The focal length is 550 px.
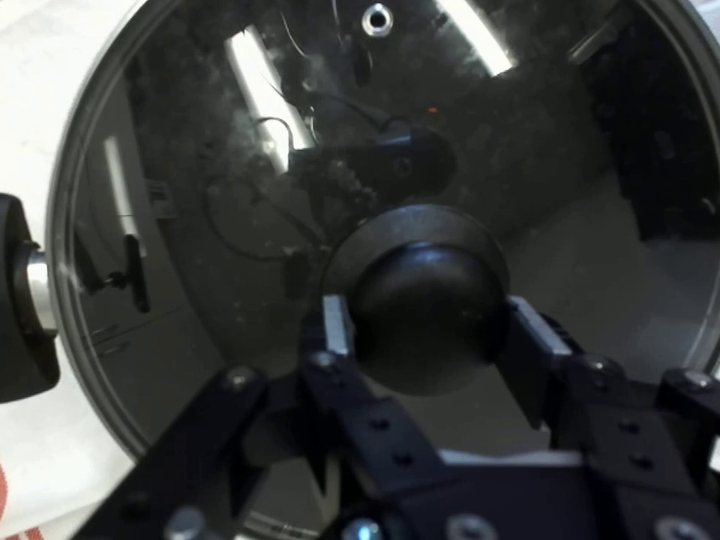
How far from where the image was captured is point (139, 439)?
207 millimetres

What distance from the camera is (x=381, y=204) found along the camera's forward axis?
0.592ft

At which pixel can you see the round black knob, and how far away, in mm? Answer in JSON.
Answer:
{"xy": [432, 277], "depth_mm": 154}

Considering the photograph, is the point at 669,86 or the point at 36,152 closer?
the point at 669,86

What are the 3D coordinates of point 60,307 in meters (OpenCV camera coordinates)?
(-0.108, 0.013, 0.192)

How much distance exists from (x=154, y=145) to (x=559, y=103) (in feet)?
0.430

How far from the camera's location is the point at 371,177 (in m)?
0.178

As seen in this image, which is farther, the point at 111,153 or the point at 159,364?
the point at 159,364

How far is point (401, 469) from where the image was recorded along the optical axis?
88mm

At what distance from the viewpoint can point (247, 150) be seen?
0.174 meters

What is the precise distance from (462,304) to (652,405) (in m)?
0.051

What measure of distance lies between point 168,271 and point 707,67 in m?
0.190

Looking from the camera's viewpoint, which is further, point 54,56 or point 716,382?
point 54,56

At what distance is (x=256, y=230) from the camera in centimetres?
18.2

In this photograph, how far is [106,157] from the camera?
0.177 meters

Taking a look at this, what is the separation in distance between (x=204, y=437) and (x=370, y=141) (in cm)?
10.9

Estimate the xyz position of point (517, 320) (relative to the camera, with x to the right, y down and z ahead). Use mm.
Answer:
(43, 14, 154)

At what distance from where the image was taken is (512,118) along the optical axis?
0.180 m
